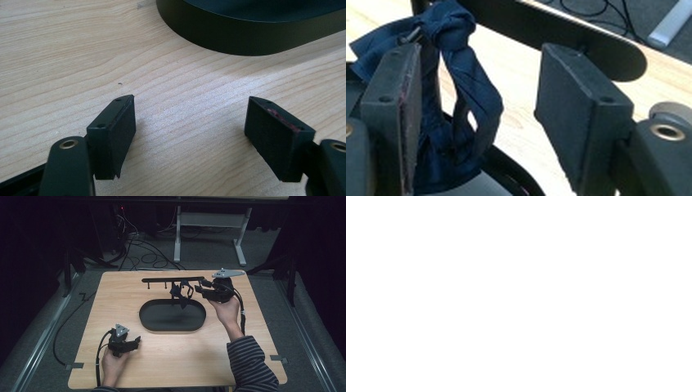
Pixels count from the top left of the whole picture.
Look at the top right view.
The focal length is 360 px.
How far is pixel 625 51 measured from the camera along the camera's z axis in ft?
0.504

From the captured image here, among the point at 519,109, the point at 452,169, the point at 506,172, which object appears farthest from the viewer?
the point at 519,109

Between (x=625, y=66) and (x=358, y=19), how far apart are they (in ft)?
1.231

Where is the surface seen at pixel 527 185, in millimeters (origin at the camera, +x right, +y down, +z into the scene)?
(5, 68, 296)

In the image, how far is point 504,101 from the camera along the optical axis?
366mm

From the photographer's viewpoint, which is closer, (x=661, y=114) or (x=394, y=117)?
(x=394, y=117)

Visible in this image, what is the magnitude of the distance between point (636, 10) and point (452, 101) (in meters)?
1.356

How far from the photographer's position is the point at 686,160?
68mm

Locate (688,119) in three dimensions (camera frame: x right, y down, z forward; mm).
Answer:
(155, 18, 375)

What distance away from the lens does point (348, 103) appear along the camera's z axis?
1.120ft

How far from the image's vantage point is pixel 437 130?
21.4 cm

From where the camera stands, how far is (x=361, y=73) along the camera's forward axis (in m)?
0.189

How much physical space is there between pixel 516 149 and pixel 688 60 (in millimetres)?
1227

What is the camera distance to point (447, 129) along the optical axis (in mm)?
218

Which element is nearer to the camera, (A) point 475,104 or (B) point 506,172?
(A) point 475,104

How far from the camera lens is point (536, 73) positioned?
393 millimetres

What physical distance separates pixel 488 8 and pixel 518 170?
0.522ft
